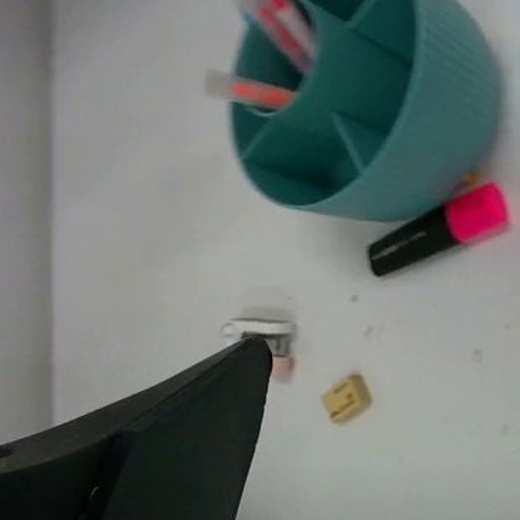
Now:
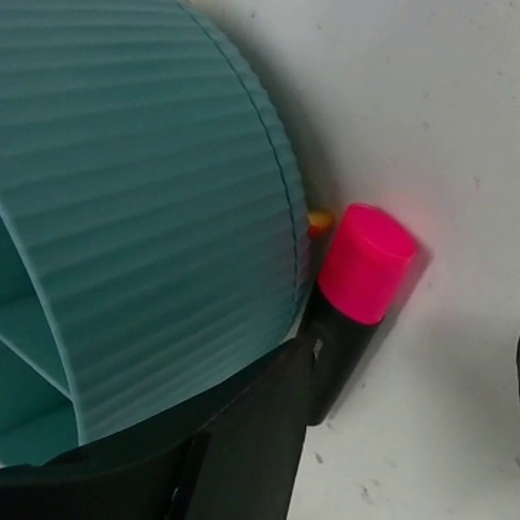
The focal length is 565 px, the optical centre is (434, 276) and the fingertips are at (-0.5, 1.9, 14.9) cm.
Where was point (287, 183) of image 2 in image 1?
[476, 152]
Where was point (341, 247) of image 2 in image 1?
[473, 196]
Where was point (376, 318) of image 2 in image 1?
[463, 239]
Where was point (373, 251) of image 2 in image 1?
[485, 208]
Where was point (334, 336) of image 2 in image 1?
[433, 234]
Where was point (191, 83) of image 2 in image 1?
[476, 87]
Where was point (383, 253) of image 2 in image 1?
[489, 212]
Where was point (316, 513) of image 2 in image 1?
[324, 330]
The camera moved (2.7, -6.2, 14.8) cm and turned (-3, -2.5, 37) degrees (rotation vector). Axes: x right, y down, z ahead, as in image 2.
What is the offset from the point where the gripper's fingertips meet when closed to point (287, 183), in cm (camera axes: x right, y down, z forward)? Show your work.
Same point in image 1: (476, 152)
Lens distortion: small
Corrected for the turn = (476, 152) rotated by (3, 2.5, -37) degrees = (406, 114)
Shift in x = 406 - 287 = 119 px
Pixels from centre = 406 - 434 = -28 px
Depth = (focal length * move right - pixels from centre * move ahead) / shift = (565 * 2.7 - (-28) * 14.8) / 119 = (1525.5 - (-414.4)) / 119 = 1939.9 / 119 = 16.3 cm
Right of the camera = (x - centre x) * depth / focal length = (287 - 434) * 16.3 / 565 = -4.2 cm
Down from the camera = (y - centre y) * depth / focal length = (183 - 276) * 16.3 / 565 = -2.7 cm
Offset = (right, down, depth) - fingertips = (-4.2, -2.7, 16.3) - (-0.5, 1.9, 14.9) = (-3.7, -4.6, 1.4) cm
Would the fingertips close on that exact spot? no
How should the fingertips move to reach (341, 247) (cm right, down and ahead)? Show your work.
Same point in image 1: (473, 196)
Lens distortion: small
Corrected for the turn = (473, 196) rotated by (3, 2.5, -37) degrees = (431, 152)
Shift in y = 152 - 247 = -95 px
Pixels from centre = 152 - 276 = -124 px
Depth = (focal length * move down - pixels from centre * move ahead) / shift = (565 * (-6.2) - (-124) * 14.8) / (-95) = (-3503 - (-1835.2)) / (-95) = -1667.8 / (-95) = 17.6 cm
Right of the camera = (x - centre x) * depth / focal length = (341 - 434) * 17.6 / 565 = -2.9 cm
Down from the camera = (y - centre y) * depth / focal length = (247 - 276) * 17.6 / 565 = -0.9 cm
Offset = (right, down, depth) - fingertips = (-2.9, -0.9, 17.6) - (-0.5, 1.9, 14.9) = (-2.4, -2.8, 2.7) cm
Would the fingertips close on that exact spot? no
